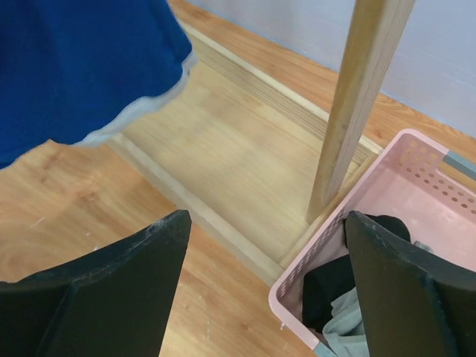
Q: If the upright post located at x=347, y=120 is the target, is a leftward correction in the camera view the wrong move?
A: yes
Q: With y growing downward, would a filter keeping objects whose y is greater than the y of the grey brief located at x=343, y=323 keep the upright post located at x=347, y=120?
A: no
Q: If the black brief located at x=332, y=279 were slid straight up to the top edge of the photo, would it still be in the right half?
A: yes
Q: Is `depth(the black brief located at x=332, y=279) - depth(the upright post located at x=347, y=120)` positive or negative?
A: positive
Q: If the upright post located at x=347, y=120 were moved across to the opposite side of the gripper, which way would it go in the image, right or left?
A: left
